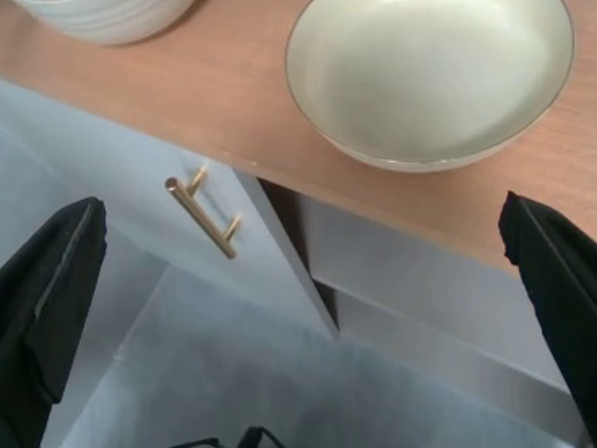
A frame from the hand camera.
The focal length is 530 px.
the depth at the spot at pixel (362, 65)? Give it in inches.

It's 12 in away.

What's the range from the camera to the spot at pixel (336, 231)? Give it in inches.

Maybe 26 in.

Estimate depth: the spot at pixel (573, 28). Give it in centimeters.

It's roughly 27 cm from the lens.

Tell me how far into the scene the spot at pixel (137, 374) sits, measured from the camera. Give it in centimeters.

The spot at pixel (137, 374) sits about 108 cm away.

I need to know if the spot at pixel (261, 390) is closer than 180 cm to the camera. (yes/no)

yes

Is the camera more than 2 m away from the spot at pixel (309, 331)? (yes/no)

no

